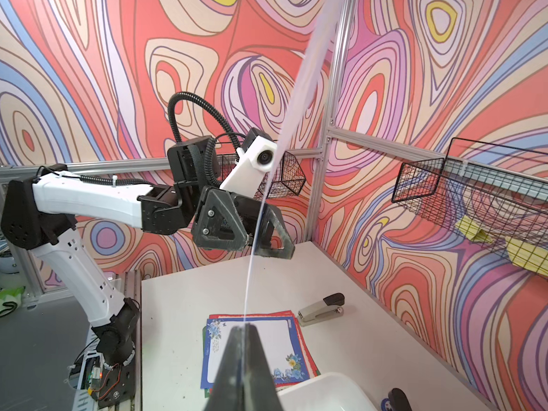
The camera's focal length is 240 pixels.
What depth would a depth sensor at the camera report for the surface at x=389, y=221 (millimetres)?

806

What's the depth of the surface at x=510, y=196 in this frame (millimetres)?

538

Are the camera and the surface at x=276, y=133 more than 550 mm apart? Write 1 for yes and 0 for no.

1

camera to the surface at x=323, y=386 distance pls
In millimetres, please.

527

In the actual world, the surface at x=276, y=133 is how far from the surface at x=336, y=324 (millimetres)?

616

what's the real distance the surface at x=389, y=221 to the surface at x=182, y=346
In millimetres, please.

703

What depth does the camera see the surface at x=336, y=324 at (millimetres)?

724

Is the surface at x=182, y=346 located more distant from the camera compared to the surface at x=380, y=76? Write 1 for yes and 0 for no.

0

